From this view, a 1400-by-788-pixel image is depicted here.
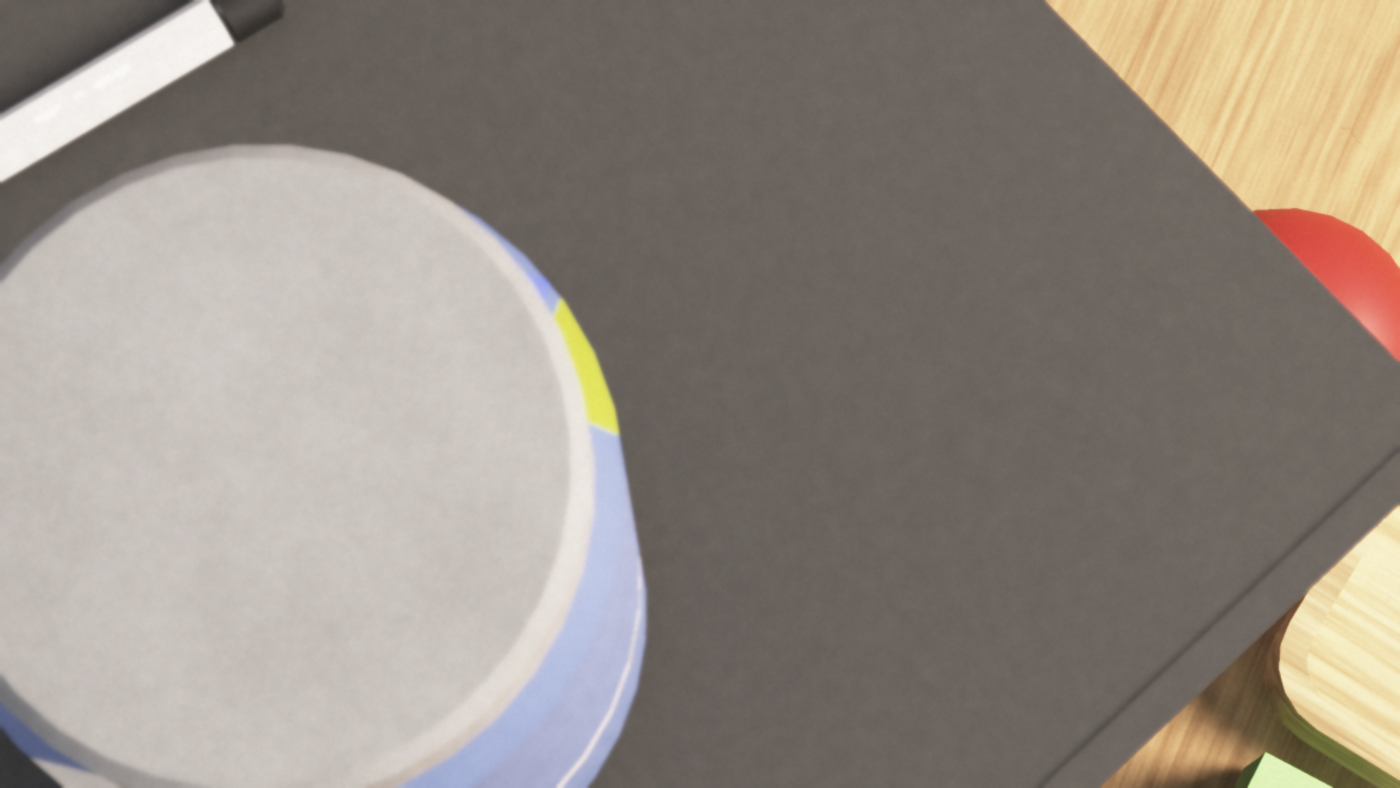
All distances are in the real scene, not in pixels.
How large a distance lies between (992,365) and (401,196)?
144 millimetres

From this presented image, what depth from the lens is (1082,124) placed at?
1.744 ft

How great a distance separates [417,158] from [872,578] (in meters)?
0.090

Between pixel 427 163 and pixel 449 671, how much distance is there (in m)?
0.153

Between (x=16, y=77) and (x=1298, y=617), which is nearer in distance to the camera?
(x=16, y=77)

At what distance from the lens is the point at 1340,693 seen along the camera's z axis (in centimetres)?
81.4

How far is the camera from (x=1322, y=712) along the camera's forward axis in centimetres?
79.3

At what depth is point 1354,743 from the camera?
792 mm

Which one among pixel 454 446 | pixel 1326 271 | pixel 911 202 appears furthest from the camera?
pixel 1326 271

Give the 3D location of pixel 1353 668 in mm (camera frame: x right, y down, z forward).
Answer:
(146, 61, 815)

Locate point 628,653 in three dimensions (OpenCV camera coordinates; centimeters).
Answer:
(-0.9, 3.4, 47.3)

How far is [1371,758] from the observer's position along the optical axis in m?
0.791

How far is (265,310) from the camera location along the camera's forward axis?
1.313 ft

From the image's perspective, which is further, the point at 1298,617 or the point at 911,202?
the point at 1298,617

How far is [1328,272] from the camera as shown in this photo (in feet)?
2.555

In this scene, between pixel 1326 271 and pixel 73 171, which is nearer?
pixel 73 171

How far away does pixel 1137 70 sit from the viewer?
0.845 metres

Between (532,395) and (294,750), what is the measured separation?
0.151ft

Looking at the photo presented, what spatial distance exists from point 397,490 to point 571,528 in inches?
0.76

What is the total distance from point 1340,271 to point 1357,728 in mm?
100

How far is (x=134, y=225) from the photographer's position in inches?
15.83

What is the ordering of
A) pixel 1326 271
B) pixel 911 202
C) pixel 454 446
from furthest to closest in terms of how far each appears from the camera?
pixel 1326 271 → pixel 911 202 → pixel 454 446

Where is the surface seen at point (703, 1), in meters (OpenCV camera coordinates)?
(0.001, -0.058, 0.536)
